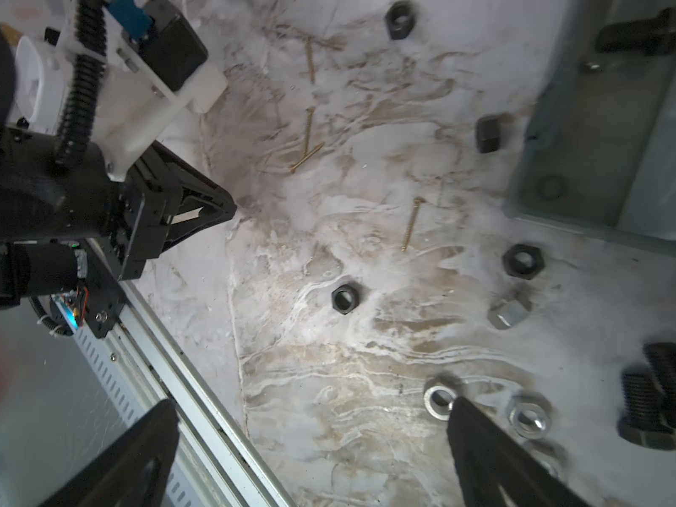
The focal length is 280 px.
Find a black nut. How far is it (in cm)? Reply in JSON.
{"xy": [524, 263], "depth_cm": 19.2}
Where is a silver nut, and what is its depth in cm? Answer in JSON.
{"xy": [529, 419], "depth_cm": 19.0}
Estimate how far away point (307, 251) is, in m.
0.260
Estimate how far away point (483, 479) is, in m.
0.079
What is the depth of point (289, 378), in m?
0.267
